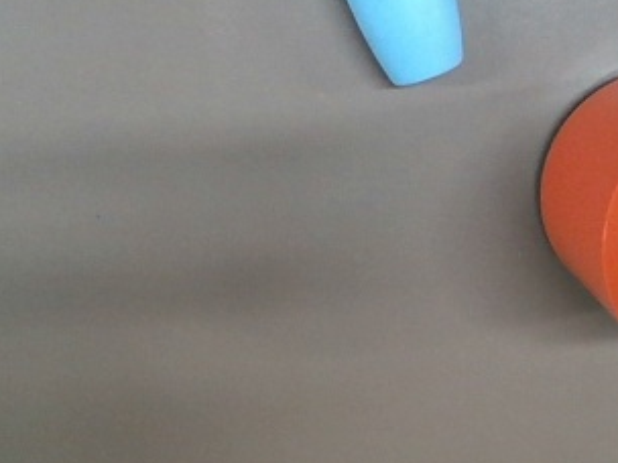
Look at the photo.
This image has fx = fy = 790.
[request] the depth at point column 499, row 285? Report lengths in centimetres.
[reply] Roughly 62.3 centimetres.
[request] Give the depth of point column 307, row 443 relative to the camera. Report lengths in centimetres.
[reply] Approximately 67.7 centimetres.
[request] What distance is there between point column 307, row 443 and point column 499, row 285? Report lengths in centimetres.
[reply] ~21.2 centimetres
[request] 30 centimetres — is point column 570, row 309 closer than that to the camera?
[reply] no
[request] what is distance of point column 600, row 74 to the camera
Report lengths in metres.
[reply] Looks like 0.571 metres.
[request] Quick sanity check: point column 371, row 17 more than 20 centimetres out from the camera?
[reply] yes
